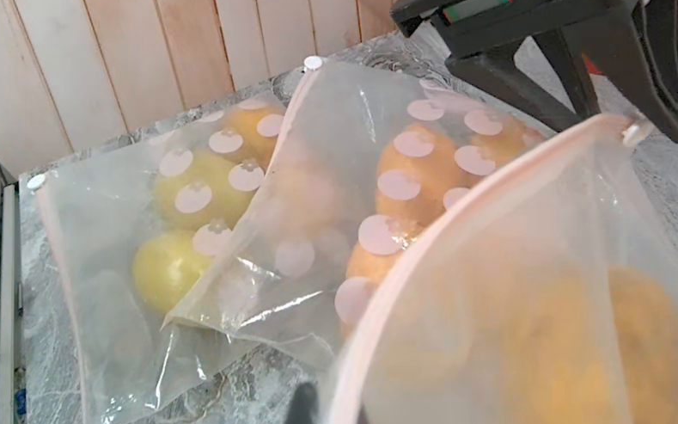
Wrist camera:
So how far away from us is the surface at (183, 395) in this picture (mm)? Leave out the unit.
378
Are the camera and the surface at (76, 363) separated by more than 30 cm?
Yes.
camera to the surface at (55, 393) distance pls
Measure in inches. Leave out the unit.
15.4
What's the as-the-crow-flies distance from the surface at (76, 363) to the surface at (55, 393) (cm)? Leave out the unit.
2.2
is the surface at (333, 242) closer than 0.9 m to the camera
Yes.
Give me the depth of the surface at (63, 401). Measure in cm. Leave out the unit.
38.9
